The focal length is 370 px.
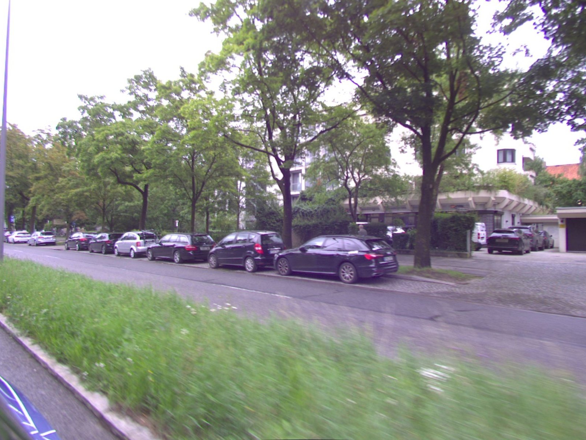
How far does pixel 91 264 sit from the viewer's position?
1780 centimetres

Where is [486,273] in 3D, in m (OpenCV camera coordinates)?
(6.86, 1.84, 12.68)

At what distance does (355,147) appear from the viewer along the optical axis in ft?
73.3

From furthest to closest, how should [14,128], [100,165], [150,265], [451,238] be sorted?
[14,128]
[100,165]
[451,238]
[150,265]

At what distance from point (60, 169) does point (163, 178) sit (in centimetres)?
1912

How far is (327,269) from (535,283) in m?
6.40

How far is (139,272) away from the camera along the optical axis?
45.9 ft

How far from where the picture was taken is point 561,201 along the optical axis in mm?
40022

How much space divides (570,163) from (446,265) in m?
79.7

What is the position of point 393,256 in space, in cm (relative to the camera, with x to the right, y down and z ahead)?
(310, 110, 1113)

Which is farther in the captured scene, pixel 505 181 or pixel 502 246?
pixel 505 181

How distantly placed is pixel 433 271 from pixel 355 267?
10.1 ft

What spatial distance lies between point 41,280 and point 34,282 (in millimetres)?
349

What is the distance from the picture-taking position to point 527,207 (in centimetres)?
3170

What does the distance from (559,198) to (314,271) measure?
144ft

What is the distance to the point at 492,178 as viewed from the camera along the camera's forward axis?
26000mm

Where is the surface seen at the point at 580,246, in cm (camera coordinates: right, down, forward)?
(1854, 164, 2279)

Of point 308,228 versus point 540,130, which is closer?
point 540,130

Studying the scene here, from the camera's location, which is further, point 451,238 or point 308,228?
point 308,228

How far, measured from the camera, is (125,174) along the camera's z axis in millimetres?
29267

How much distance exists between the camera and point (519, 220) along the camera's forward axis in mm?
32902

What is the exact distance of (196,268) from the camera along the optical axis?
53.8ft

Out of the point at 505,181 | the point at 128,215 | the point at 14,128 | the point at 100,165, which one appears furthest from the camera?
the point at 14,128
